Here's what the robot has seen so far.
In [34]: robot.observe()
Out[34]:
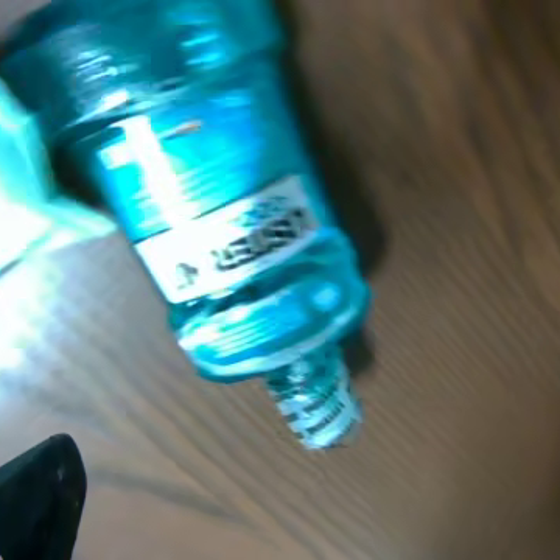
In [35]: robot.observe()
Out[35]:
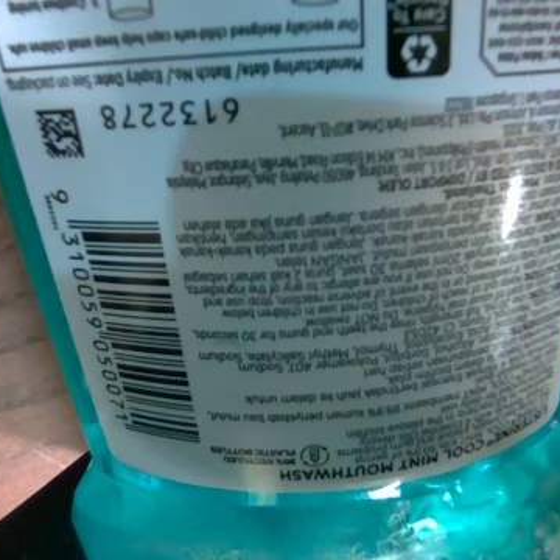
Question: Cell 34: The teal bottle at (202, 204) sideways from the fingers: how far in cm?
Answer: Left 3.8 cm

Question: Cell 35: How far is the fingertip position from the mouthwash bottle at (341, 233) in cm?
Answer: 5.7 cm

